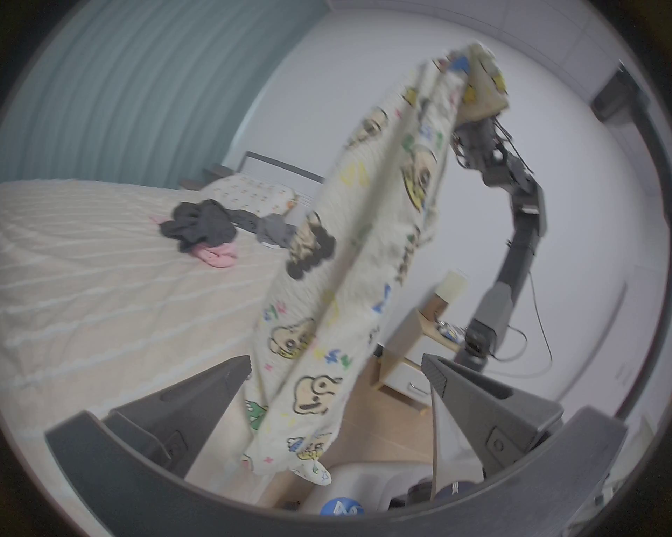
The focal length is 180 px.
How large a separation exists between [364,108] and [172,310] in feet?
4.795

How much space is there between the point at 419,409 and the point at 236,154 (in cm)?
239.8

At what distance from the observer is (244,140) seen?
133.7 centimetres

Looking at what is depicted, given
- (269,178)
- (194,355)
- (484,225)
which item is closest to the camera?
(194,355)

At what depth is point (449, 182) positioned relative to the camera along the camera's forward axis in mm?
936

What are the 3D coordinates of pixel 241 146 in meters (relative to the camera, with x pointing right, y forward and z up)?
(-0.849, 1.351, 1.117)

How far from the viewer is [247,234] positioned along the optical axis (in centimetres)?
87.5

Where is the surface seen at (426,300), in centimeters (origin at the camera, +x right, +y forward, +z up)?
(57.9, 105.8, -20.4)

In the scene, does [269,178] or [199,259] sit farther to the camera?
[269,178]

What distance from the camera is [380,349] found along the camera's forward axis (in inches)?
44.54

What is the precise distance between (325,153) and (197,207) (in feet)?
2.956

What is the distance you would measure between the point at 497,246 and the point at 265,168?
1.701 metres

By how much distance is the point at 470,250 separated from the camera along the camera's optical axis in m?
0.941

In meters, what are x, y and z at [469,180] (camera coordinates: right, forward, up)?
(0.832, 0.891, 0.543)

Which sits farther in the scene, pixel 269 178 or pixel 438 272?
pixel 269 178

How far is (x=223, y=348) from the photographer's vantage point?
28.0cm

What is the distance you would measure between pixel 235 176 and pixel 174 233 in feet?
3.188

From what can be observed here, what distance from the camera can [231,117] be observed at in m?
1.219

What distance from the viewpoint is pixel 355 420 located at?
659 mm

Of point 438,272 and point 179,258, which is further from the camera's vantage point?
point 438,272

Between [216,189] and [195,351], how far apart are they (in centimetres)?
121.3

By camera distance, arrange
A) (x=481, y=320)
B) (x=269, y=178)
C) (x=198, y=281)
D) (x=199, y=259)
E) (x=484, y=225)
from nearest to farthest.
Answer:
(x=481, y=320) < (x=198, y=281) < (x=199, y=259) < (x=484, y=225) < (x=269, y=178)

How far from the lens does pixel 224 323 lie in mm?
333
